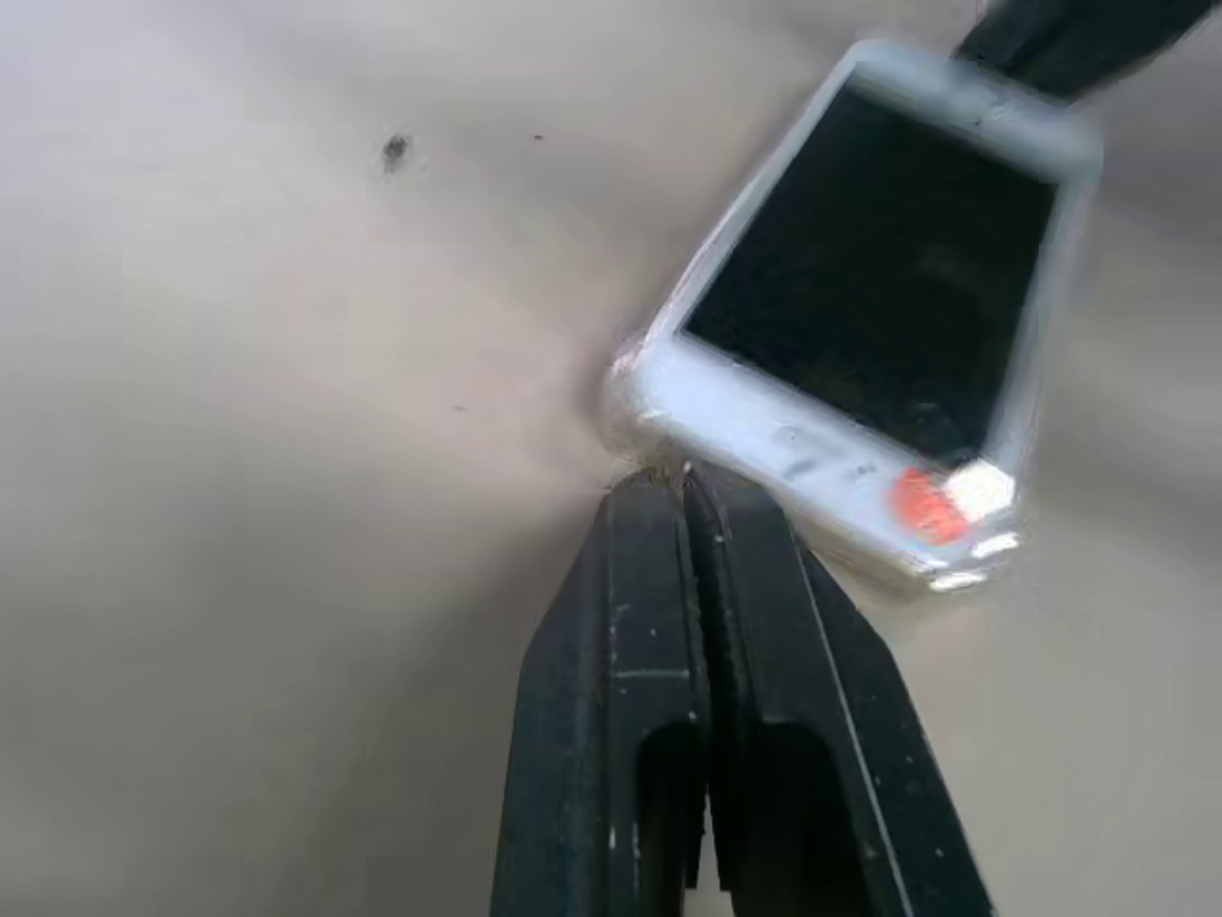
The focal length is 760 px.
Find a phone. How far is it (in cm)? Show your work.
Pixel: (842, 352)
Opposite edges: (734, 203), (1037, 381)
Span in pixels = sqrt((1037 - 734)^2 + (381 - 203)^2) = 351 px
Actual span: about 5.6 cm
Depth = focal length * actual span / span in pixels = 760 * 5.6 / 351 = 12.1 cm
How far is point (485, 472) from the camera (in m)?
0.103
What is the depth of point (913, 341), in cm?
11.7
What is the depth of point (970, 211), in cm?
13.4
